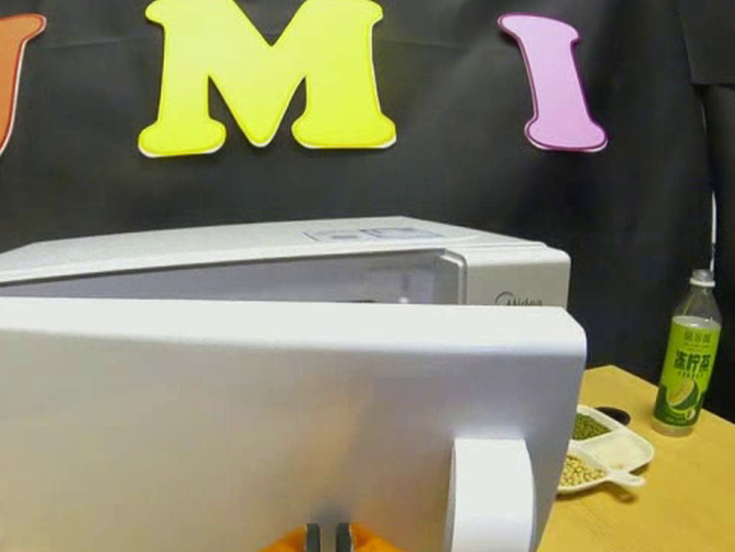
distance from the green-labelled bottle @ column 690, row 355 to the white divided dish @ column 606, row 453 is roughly 14.5 centimeters
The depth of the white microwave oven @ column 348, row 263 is 23.5 centimeters.
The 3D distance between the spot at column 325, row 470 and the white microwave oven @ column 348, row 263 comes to 12.7 centimeters.
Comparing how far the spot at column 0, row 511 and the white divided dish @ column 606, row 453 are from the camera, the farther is the white divided dish @ column 606, row 453.
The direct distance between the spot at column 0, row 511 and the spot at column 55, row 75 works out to 58.3 centimeters.
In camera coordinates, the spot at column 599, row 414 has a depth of 46.5 centimeters.
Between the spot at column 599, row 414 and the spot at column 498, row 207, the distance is 36.5 centimeters.
